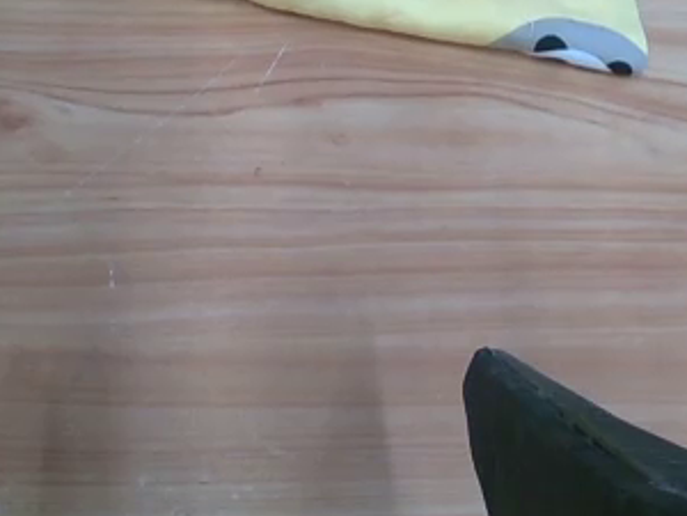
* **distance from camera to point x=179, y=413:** 7.3 inches
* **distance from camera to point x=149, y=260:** 7.7 inches
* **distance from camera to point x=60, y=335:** 7.2 inches
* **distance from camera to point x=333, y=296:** 8.1 inches
